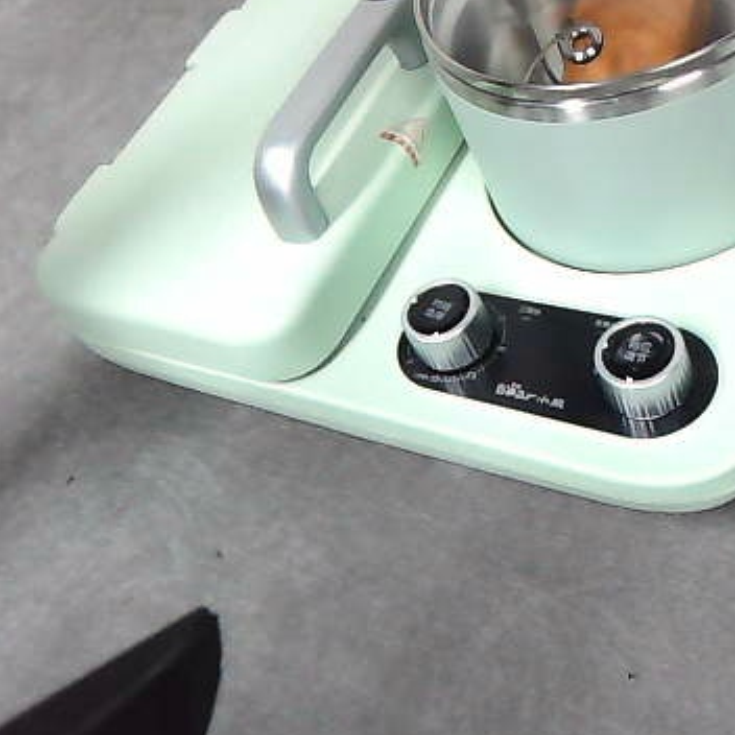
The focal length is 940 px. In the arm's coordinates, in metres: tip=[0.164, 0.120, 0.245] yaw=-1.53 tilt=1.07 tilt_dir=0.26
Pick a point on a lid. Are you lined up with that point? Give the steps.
Lid: at (556, 15)
Where the gripper would land if lowered straight down: below the picture
Gap right in the picture ≈ -0.009 m
Gap up in the picture ≈ 0.285 m
Picture right, in the arm's axes = (cos(yaw), sin(yaw)) = (cos(-1.53), sin(-1.53)) = (0.041, -0.999)
Picture up, in the arm's axes = (-sin(yaw), cos(yaw)) = (0.999, 0.041)
Move = gap right × picture right + gap up × picture up = -0.009 × (0.041, -0.999) + 0.285 × (0.999, 0.041) = (0.284, 0.021) m
New position = tip + move = (0.164, 0.120) + (0.284, 0.021) = (0.448, 0.141) m
Distance to move = √(0.284² + 0.021²) = 0.285 m
Lined up (within 0.02 m)? 0.285 ≥ 0.02, so no
